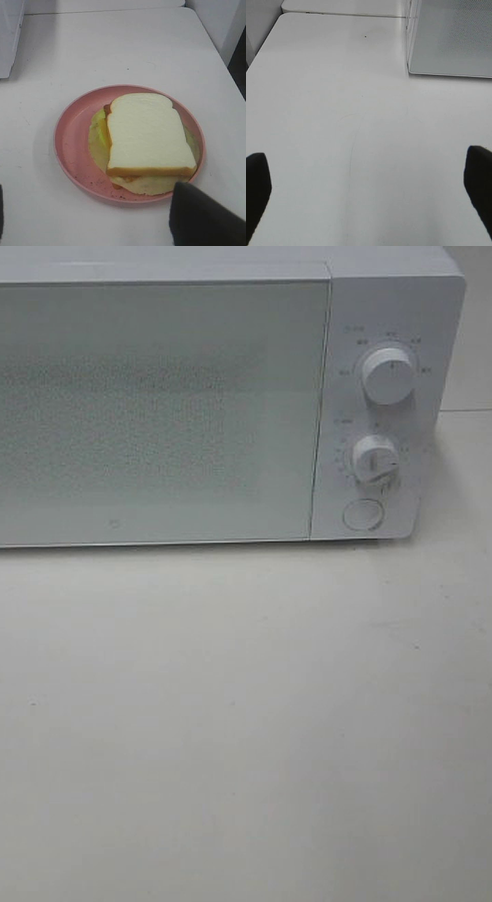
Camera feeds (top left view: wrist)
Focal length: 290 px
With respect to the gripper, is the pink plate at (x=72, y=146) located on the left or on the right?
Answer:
left
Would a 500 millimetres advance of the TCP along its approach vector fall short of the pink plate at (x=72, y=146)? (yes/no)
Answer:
No.
